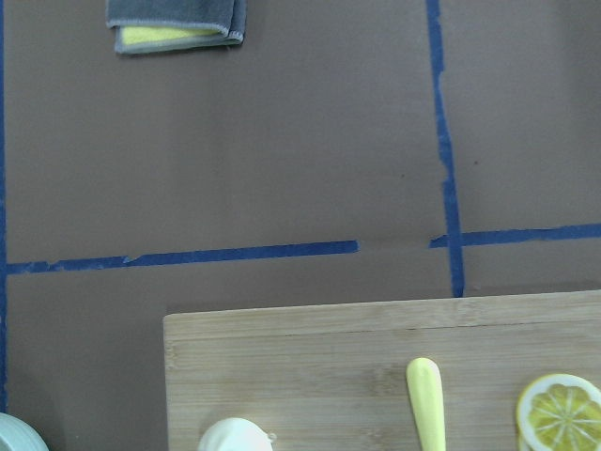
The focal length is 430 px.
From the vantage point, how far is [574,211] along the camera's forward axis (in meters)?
0.315

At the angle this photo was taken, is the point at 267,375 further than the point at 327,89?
No

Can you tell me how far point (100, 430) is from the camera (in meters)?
0.367

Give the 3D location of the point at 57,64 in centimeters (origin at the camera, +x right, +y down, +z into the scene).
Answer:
(-22.6, -14.8, 40.1)

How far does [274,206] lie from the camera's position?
0.355 metres

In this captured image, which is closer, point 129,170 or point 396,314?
point 396,314

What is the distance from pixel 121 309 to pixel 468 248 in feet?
0.946

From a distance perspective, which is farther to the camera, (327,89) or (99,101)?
(99,101)

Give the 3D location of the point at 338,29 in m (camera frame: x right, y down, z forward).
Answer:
(0.030, -0.160, 0.357)

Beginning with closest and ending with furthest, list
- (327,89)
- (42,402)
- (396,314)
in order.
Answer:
(396,314), (327,89), (42,402)

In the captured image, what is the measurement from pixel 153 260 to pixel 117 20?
21.3 centimetres

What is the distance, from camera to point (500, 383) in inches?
11.79

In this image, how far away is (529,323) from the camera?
0.301m

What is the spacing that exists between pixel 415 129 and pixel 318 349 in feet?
0.608

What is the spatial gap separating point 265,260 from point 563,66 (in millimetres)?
272

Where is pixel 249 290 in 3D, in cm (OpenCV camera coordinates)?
(-4.3, 5.4, 35.4)

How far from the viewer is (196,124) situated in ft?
1.223

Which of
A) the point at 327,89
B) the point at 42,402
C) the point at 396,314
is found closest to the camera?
the point at 396,314

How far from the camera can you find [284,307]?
337 mm

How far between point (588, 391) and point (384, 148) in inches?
8.55

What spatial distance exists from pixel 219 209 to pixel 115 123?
12.6cm

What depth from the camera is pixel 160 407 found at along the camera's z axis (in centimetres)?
35.9

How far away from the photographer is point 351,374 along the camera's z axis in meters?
0.317
